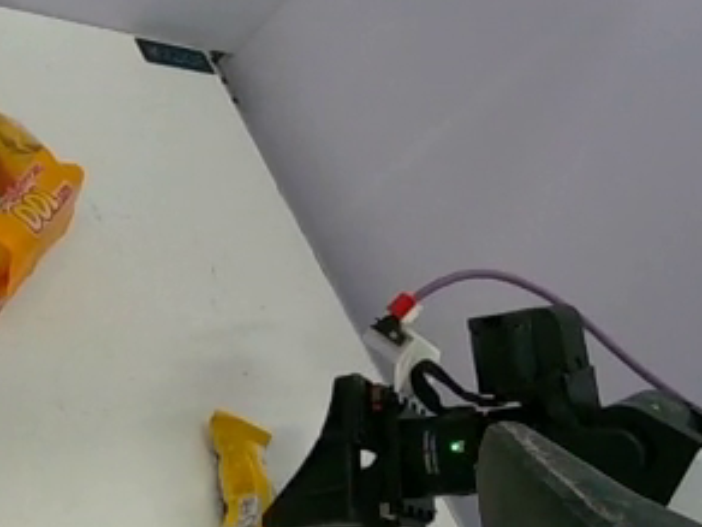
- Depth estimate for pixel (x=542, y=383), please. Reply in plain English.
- Looking through the camera, pixel (x=542, y=383) is about 61.6 centimeters away.
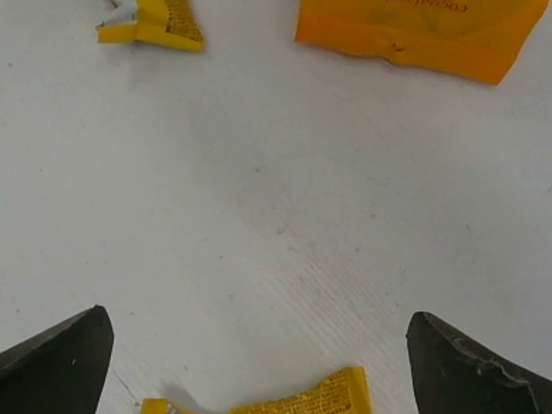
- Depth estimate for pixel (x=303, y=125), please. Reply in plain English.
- Looking through the camera, pixel (x=303, y=125) is about 35.2 centimeters away.
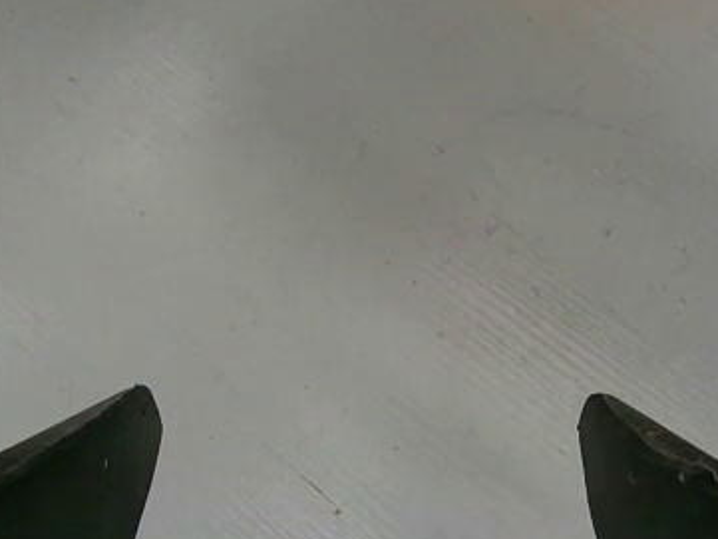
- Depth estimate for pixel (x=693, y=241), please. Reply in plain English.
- Looking through the camera, pixel (x=693, y=241) is about 31.0 centimeters away.
